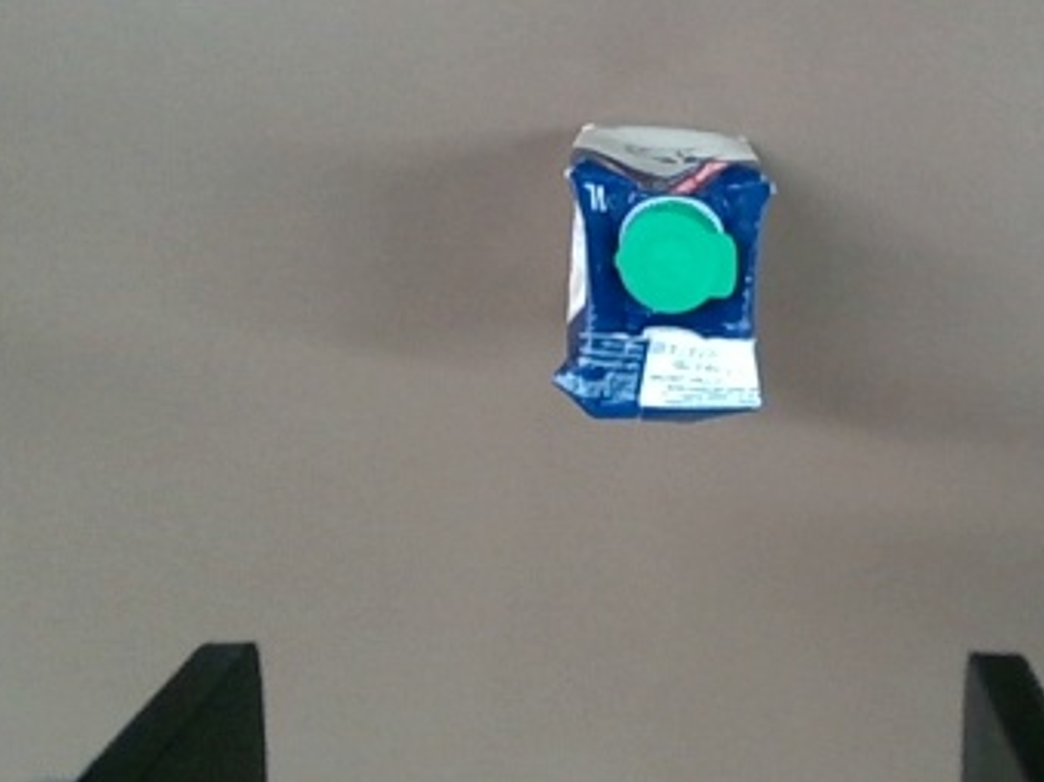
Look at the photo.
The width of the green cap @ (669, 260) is 35 mm.
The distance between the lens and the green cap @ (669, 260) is 342 mm.
